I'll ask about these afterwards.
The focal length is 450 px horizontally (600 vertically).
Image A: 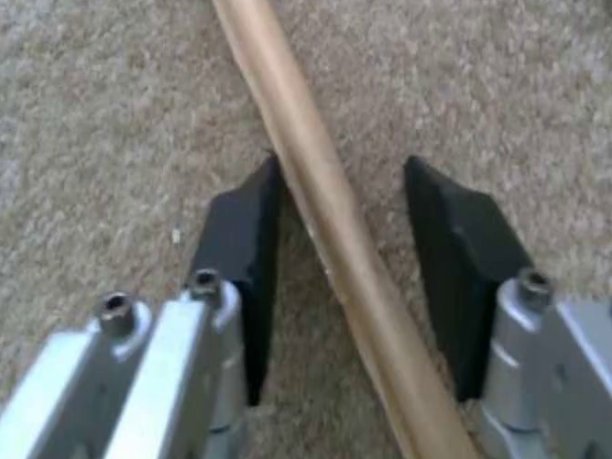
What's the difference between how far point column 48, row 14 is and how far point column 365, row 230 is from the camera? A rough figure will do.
Roughly 0.04m.

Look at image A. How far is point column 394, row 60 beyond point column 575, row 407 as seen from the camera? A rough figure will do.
Roughly 0.07m.

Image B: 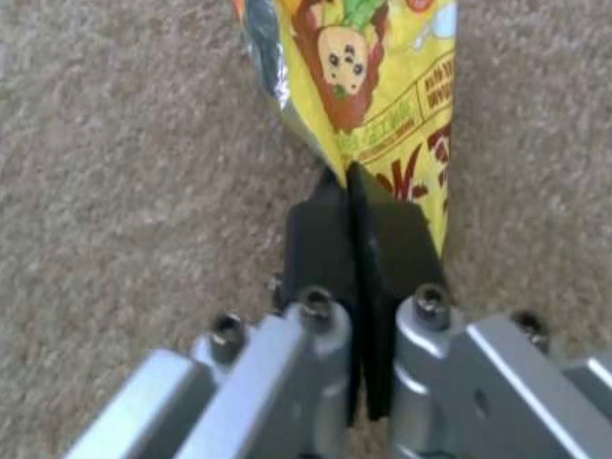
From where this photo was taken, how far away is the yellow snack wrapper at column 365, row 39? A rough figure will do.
Roughly 0.14m.

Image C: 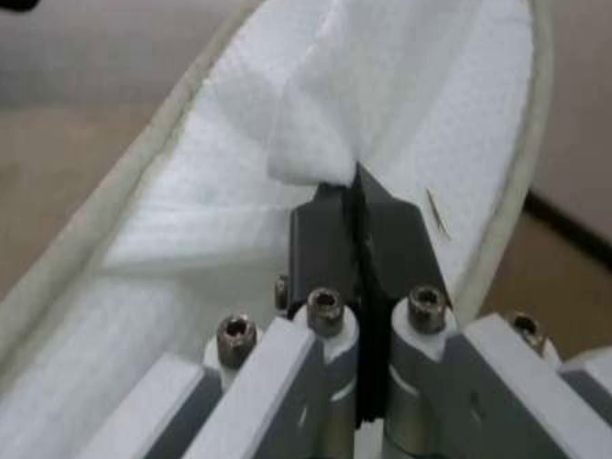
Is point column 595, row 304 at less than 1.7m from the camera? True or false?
True.

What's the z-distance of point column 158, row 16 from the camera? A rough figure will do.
Roughly 1.76m.

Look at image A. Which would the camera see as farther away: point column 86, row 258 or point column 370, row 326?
Point column 86, row 258.

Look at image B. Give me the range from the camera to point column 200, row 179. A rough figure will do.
Roughly 0.14m.

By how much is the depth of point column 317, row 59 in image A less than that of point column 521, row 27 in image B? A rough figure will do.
0.02m.

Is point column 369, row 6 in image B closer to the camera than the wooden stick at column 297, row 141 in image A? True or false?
False.

